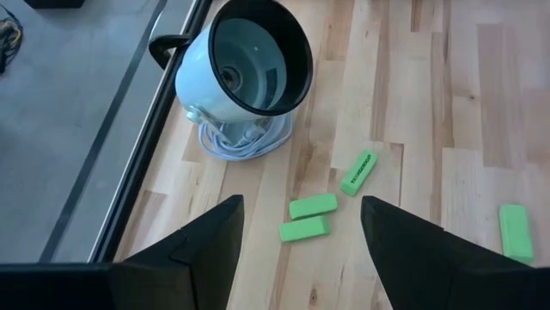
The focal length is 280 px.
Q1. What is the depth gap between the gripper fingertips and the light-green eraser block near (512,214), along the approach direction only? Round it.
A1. 16 centimetres

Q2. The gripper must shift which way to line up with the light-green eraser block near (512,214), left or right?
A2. right

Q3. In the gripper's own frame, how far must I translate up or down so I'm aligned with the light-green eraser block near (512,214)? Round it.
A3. down: 10 centimetres

